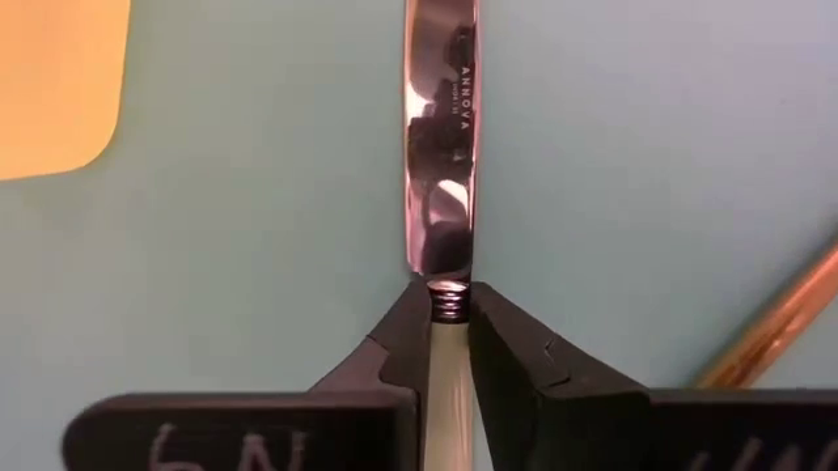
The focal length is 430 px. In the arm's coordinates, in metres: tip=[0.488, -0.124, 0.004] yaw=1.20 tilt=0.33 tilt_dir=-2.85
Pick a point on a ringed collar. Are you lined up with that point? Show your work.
Ringed collar: pixel (451, 304)
Going straight down, the gripper lands at: (458, 304)
Gap right in the picture ≈ -0.002 m
Gap up in the picture ≈ 0.002 m
Picture right, in the arm's axes = (cos(yaw), sin(yaw)) = (cos(1.20), sin(1.20)) = (0.362, 0.932)
Picture up, in the arm's axes = (-sin(yaw), cos(yaw)) = (-0.932, 0.362)
Move = gap right × picture right + gap up × picture up = -0.002 × (0.362, 0.932) + 0.002 × (-0.932, 0.362) = (-0.003, -0.001) m
Target = tip + move = (0.488, -0.124) + (-0.003, -0.001) = (0.485, -0.125) m
Distance to move = √((-0.003)² + (-0.001)²) = 0.003 m
Lined up (within 0.02 m)? 0.003 < 0.02, so yes
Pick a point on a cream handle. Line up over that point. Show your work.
Cream handle: pixel (449, 380)
Going straight down, the gripper lands at: (458, 304)
Gap right in the picture ≈ -0.001 m
Gap up in the picture ≈ -0.019 m
Picture right, in the arm's axes = (cos(yaw), sin(yaw)) = (cos(1.20), sin(1.20)) = (0.362, 0.932)
Picture up, in the arm's axes = (-sin(yaw), cos(yaw)) = (-0.932, 0.362)
Move = gap right × picture right + gap up × picture up = -0.001 × (0.362, 0.932) + (-0.019) × (-0.932, 0.362) = (0.017, -0.008) m
Target = tip + move = (0.488, -0.124) + (0.017, -0.008) = (0.505, -0.132) m
Distance to move = √(0.017² + (-0.008)²) = 0.019 m
Already lined up (within 0.02 m)? 0.019 < 0.02, so yes
